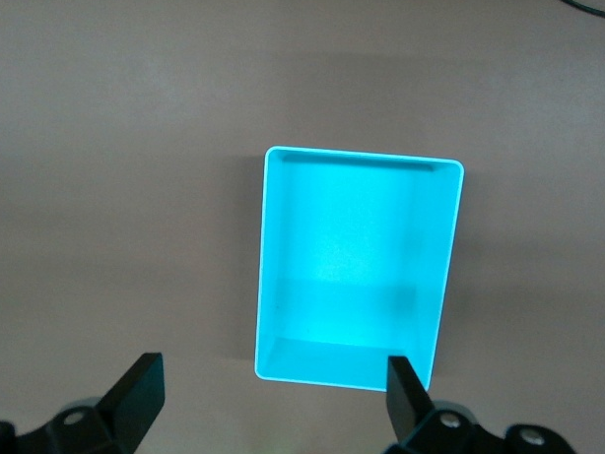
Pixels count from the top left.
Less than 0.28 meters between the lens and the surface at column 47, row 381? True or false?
False.
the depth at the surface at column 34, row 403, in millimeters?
649 millimeters.
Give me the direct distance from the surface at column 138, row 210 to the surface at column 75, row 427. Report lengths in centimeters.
50.0 centimeters.
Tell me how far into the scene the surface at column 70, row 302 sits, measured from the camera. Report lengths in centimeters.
60.3 centimeters.
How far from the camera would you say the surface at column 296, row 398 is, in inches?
24.0 inches.
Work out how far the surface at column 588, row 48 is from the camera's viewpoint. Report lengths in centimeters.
47.3 centimeters.
